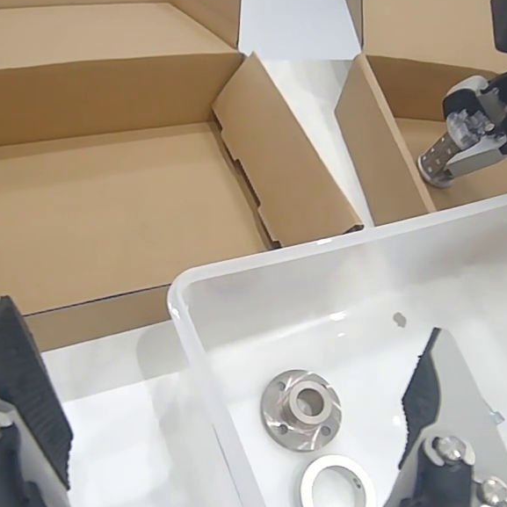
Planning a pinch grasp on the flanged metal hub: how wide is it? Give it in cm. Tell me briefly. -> The flanged metal hub: about 5.5 centimetres.
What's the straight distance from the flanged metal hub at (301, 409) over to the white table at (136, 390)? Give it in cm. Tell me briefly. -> Roughly 11.7 centimetres in a straight line.
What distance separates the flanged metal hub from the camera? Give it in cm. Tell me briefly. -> It's roughly 29.6 centimetres from the lens.
